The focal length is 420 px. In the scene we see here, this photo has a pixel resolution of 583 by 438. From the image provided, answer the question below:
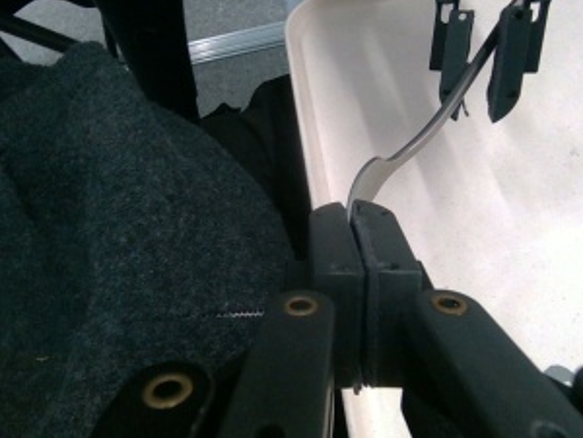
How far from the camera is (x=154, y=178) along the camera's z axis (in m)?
0.214

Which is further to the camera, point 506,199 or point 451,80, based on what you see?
point 506,199

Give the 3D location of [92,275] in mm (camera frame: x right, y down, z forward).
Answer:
(-90, 25, 194)

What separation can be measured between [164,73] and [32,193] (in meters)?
0.235

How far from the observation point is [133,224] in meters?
0.201

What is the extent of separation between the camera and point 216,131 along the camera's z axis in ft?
1.116

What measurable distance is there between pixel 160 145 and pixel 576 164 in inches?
8.45

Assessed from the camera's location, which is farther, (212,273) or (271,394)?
(212,273)

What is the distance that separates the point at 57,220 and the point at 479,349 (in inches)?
8.21

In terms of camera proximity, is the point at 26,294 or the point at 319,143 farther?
the point at 319,143

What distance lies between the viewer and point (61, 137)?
0.728ft

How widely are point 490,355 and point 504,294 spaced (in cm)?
13.6

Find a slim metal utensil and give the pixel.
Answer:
[405, 150]

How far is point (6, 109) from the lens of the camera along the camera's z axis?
0.758 ft

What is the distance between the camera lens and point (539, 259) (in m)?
0.182

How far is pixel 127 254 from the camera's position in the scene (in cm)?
19.4

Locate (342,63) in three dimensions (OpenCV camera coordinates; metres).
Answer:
(0.032, -0.097, 0.260)

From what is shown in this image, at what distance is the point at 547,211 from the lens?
19.2 cm
